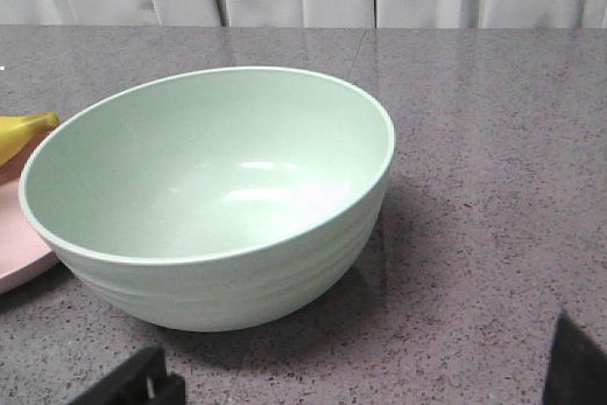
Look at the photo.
Q1. What's nearer the fingertips, the banana or the bowl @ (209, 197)? Use a full sentence.
A1. Weighing the banana against the bowl, the one closer to the hand is the bowl.

Q2. How much does the wrist need to advance for the fingertips to be even with the plate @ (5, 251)? A rough figure will do. Use a full sentence.
A2. The fingertips would draw even with the plate after a forward move of 26 cm.

Q3. Is the plate on the gripper's right or left side? Use a full sentence.
A3. To grasp the plate, the jaws have to slide left.

